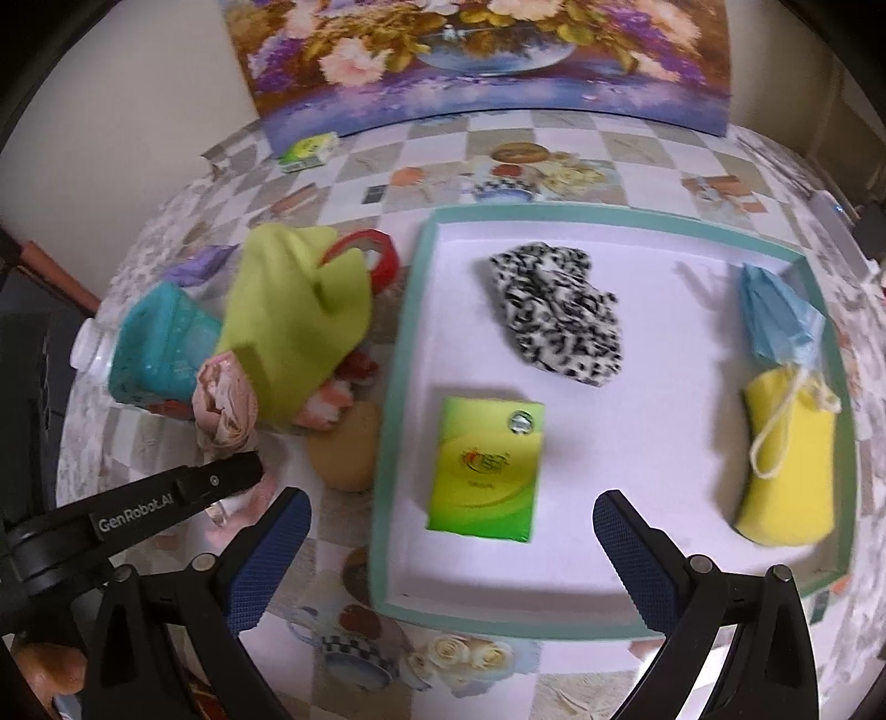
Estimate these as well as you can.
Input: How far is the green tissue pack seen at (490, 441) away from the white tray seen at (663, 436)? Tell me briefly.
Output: 0.097 meters
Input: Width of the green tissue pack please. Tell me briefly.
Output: Roughly 0.045 meters.
